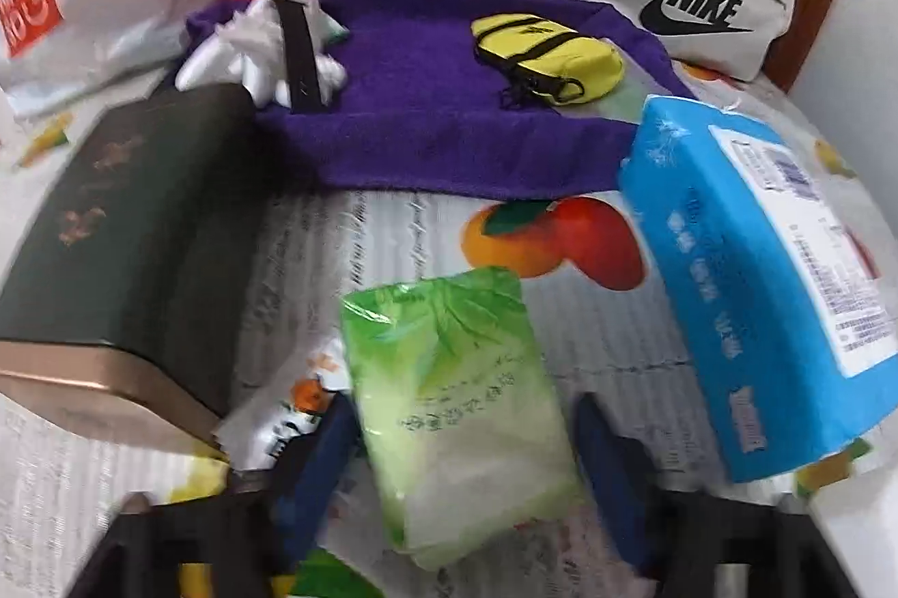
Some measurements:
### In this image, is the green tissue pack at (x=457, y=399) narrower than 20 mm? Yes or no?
No.

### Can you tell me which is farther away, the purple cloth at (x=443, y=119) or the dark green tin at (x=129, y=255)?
The purple cloth.

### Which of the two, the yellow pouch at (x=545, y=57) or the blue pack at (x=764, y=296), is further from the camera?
The yellow pouch.

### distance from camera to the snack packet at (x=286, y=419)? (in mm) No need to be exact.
Around 118 mm.

